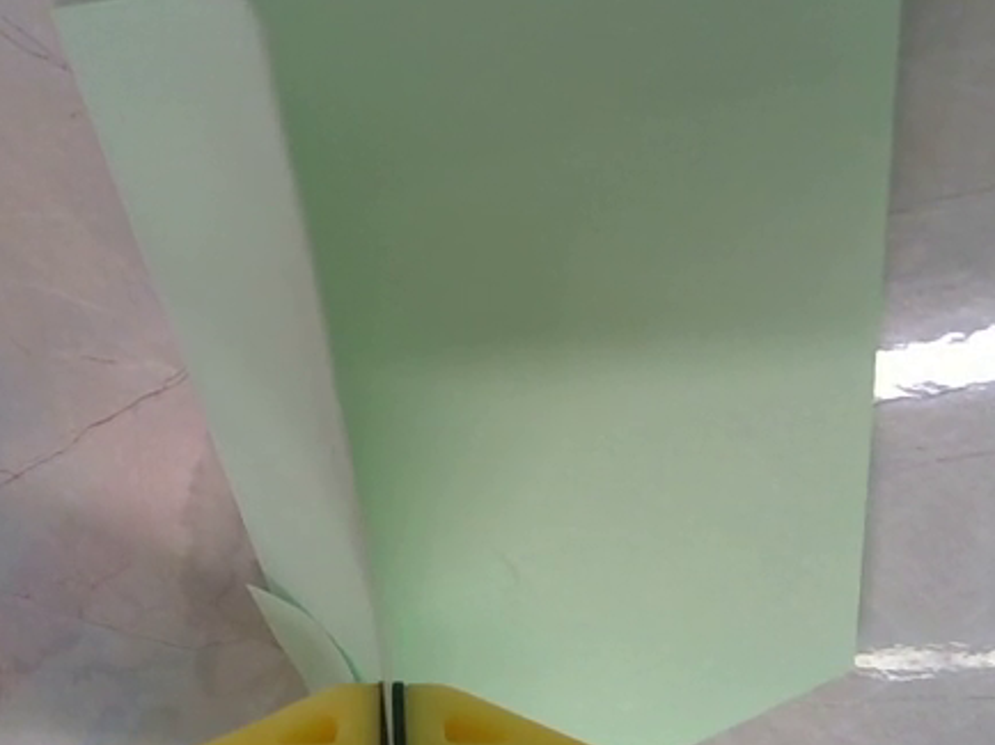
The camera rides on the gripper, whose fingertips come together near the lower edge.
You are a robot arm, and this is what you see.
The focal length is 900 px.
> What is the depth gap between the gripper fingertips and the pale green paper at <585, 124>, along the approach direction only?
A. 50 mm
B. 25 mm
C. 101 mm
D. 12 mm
B
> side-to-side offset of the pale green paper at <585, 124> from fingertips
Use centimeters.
Right by 1.9 cm
